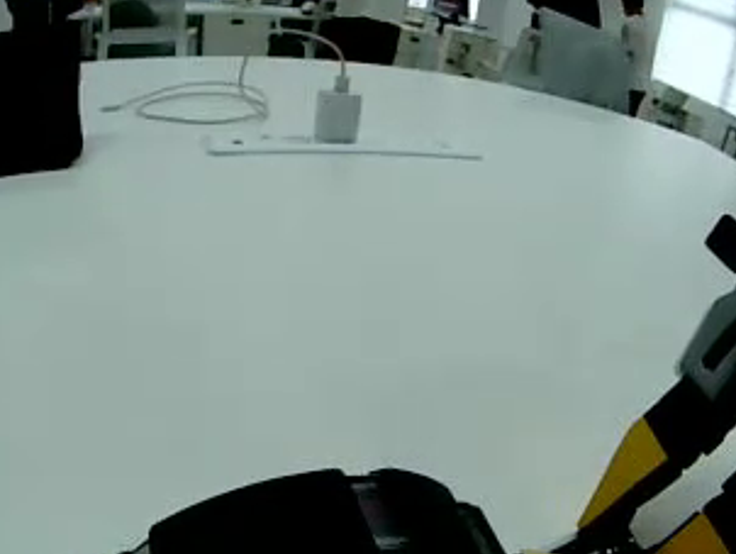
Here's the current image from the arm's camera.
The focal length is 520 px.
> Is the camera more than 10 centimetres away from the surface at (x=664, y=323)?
Yes
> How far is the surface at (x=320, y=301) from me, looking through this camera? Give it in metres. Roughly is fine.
0.28 metres
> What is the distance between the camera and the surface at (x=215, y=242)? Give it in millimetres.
313 millimetres
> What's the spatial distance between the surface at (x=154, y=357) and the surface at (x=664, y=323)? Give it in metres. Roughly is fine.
0.33 metres
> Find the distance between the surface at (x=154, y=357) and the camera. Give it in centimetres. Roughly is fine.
22 centimetres
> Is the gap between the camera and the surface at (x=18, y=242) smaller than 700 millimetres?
Yes
